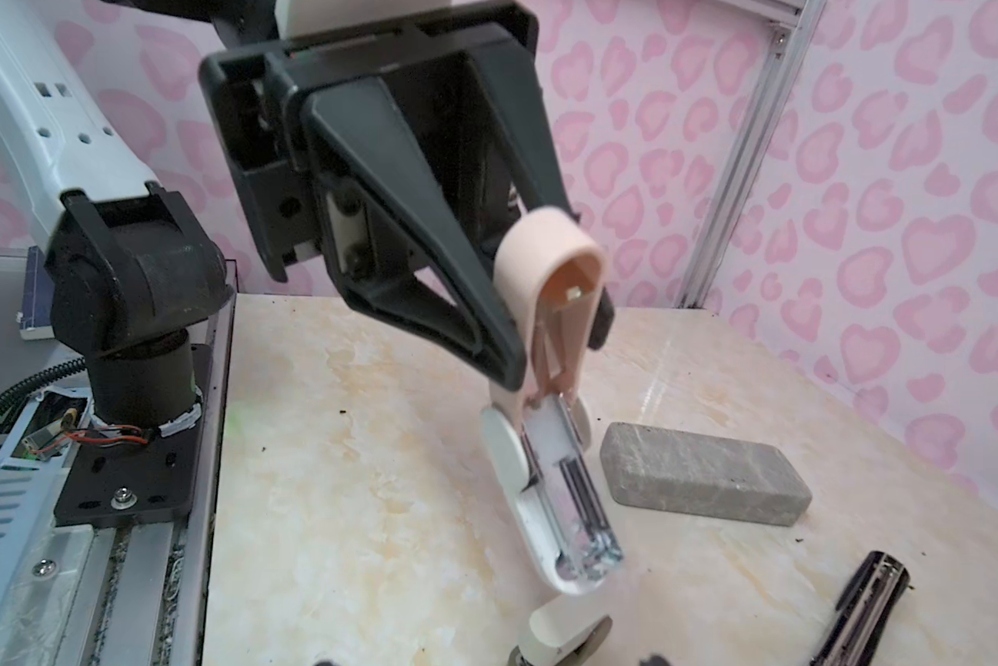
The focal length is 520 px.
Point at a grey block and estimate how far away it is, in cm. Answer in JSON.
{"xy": [672, 472], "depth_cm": 40.4}
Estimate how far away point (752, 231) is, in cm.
81.6
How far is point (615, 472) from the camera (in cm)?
41.3
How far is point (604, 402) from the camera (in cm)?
54.4
